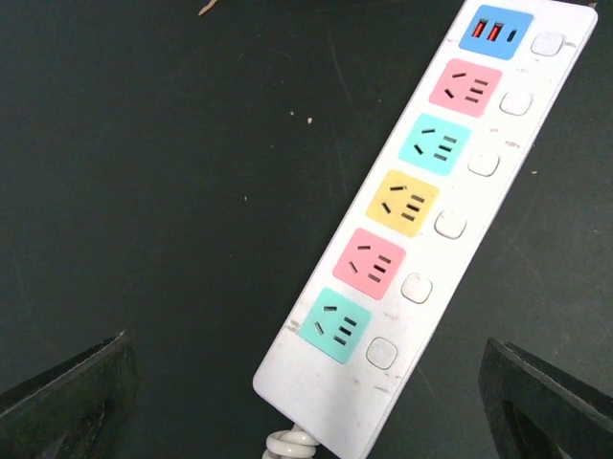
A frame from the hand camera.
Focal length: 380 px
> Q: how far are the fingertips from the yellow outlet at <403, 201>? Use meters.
0.153
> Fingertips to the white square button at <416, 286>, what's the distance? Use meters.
0.133
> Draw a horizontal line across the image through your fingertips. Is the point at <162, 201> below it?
no
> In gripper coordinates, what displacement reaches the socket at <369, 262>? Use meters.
right: 0.034 / down: 0.042 / forward: 0.124
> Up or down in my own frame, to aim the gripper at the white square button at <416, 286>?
down
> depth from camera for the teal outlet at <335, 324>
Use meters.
0.222
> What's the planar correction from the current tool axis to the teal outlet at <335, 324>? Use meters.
right: 0.014 / down: 0.074
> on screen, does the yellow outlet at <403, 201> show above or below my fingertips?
above
